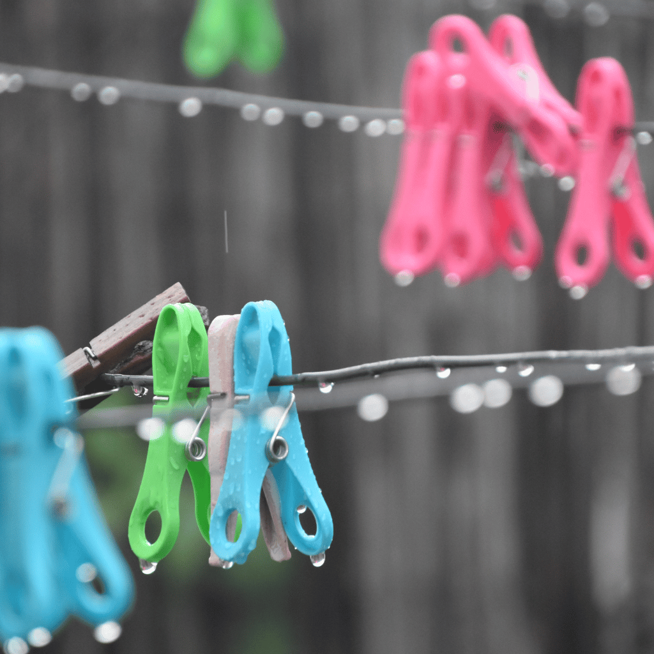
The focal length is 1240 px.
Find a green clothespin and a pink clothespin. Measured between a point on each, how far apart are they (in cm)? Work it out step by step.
Green clothespin: at (167, 449), depth ≈ 34.9 cm
Pink clothespin: at (223, 438), depth ≈ 34.7 cm
Difference across the image ≈ 1.6 cm
Depth difference = 34.9 - 34.7 = 0.2 cm
Straight-line distance = √(difference across the image² + depth difference²) = √(1.6² + 0.2²) = 1.6 cm
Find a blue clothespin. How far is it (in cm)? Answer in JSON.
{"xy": [266, 445], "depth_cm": 34.1}
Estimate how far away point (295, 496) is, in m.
0.35
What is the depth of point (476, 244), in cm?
39.9
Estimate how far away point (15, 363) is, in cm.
30.9
